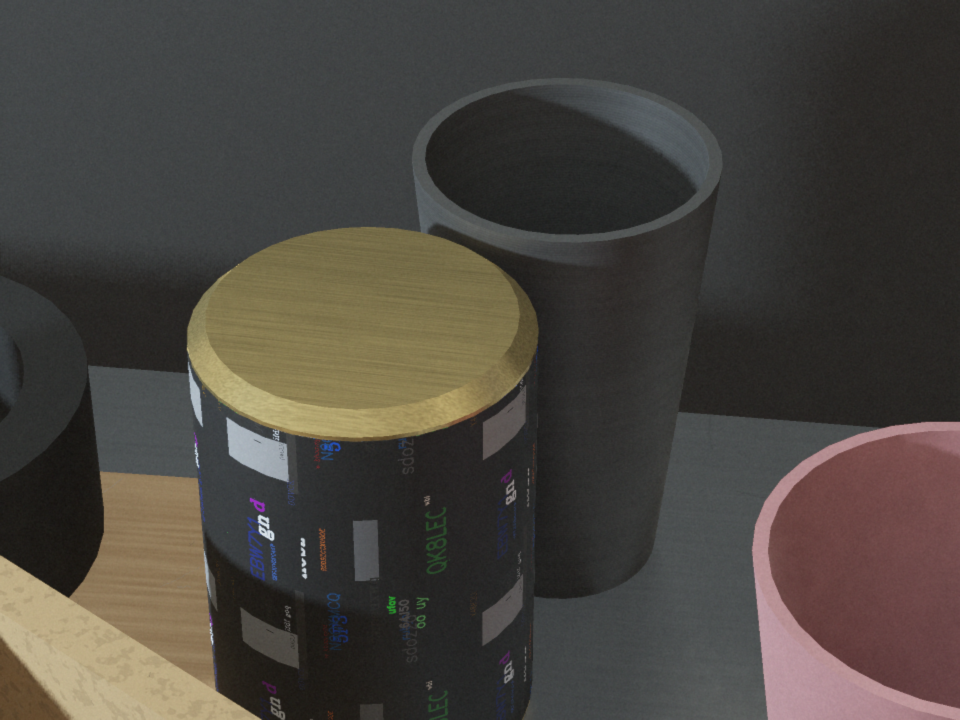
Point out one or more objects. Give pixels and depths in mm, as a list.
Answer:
- can [368, 479]: 507 mm

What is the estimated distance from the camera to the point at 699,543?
638mm

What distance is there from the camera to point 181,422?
678mm

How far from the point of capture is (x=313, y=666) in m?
0.540

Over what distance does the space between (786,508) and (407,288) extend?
0.311 ft

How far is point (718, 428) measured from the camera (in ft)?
2.219

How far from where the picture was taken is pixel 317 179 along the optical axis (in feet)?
3.121

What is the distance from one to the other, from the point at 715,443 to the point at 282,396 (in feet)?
0.641

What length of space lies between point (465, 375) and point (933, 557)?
4.27 inches

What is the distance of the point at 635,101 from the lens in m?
0.597

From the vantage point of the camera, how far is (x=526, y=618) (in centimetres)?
56.4

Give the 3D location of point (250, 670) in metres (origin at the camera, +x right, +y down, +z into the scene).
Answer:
(-0.050, 0.068, 0.553)

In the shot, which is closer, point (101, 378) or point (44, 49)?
point (101, 378)

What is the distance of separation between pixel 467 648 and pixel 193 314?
9.3 centimetres

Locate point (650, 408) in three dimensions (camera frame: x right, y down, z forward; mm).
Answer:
(40, 11, 588)

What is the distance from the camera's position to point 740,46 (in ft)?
2.937

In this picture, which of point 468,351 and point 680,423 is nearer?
point 468,351
